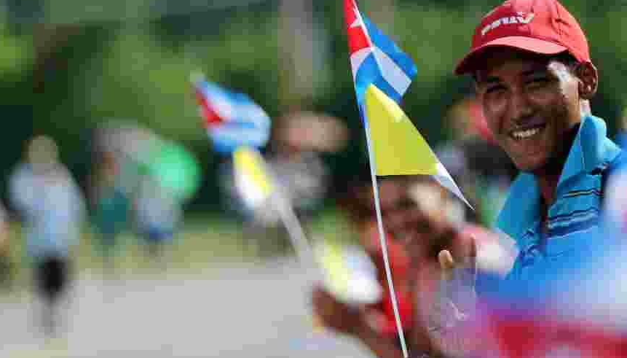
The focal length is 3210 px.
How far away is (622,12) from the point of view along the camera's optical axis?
69.0m

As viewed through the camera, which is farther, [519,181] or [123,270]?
[123,270]

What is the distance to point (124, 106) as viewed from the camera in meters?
70.5

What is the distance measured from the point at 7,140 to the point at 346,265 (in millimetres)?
57451

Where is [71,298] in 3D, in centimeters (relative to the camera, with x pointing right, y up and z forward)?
(-267, -132, 3547)

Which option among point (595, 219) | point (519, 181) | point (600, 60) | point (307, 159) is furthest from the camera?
point (600, 60)

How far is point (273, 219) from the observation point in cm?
4072

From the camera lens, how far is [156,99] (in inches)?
2810

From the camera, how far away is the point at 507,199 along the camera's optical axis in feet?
21.5

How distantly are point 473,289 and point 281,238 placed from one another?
37.1 m

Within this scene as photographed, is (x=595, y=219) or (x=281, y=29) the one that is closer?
(x=595, y=219)

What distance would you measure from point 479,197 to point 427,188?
552 inches

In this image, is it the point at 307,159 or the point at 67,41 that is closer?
the point at 307,159

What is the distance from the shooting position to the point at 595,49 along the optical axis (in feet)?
181

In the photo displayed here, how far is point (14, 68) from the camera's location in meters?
68.9

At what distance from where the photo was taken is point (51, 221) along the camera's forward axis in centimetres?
2878

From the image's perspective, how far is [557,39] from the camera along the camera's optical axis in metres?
5.99

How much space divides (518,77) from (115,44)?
6859 cm

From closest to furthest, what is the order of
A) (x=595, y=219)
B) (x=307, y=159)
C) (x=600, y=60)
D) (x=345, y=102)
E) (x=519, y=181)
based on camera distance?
(x=595, y=219) → (x=519, y=181) → (x=307, y=159) → (x=600, y=60) → (x=345, y=102)

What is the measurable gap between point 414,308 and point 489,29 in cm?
97

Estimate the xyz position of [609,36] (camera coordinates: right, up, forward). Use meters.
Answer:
(5.63, 2.70, 60.96)

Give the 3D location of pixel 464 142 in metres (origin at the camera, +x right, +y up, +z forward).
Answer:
(1.07, 0.26, 22.78)

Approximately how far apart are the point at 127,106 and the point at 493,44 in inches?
2551
